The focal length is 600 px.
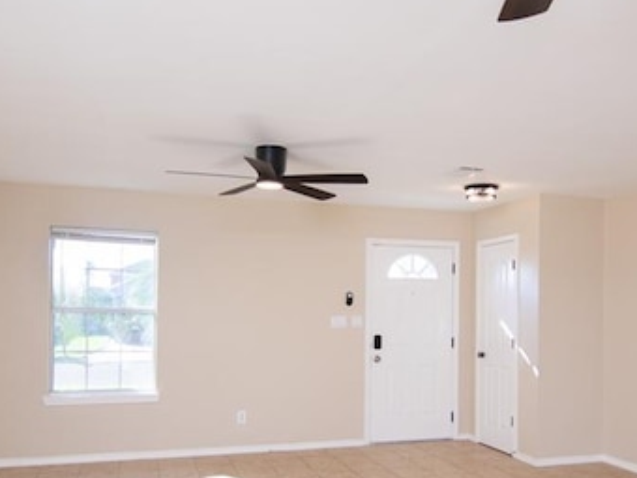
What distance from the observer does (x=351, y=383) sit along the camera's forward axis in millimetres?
5996

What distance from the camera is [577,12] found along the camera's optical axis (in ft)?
7.22

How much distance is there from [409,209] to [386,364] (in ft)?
5.35

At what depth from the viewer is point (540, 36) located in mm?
2391

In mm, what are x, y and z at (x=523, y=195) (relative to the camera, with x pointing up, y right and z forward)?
(386, 1889, 5519)

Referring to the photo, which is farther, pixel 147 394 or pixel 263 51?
pixel 147 394

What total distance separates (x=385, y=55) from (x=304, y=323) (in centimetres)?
369

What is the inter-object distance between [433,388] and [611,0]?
4.78 metres

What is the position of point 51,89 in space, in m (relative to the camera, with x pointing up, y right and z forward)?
(0.73, -1.31, 3.13)

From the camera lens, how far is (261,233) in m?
5.91

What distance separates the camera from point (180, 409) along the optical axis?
5526 mm

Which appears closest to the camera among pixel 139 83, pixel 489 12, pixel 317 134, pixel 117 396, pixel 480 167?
pixel 489 12

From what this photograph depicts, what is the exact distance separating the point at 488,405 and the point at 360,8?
15.8 ft

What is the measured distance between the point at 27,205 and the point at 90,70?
298 cm

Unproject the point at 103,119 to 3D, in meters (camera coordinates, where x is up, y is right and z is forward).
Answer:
(0.67, -1.21, 3.58)

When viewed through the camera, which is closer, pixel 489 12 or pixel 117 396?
pixel 489 12

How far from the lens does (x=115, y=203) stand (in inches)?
221

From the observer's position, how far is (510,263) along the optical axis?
5.79 meters

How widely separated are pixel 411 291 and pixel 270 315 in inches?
59.6

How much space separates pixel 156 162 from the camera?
14.9 ft

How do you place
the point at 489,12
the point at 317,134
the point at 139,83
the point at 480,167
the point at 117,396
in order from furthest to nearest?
the point at 117,396
the point at 480,167
the point at 317,134
the point at 139,83
the point at 489,12

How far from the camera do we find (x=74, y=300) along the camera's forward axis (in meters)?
5.49

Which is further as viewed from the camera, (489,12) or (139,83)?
(139,83)
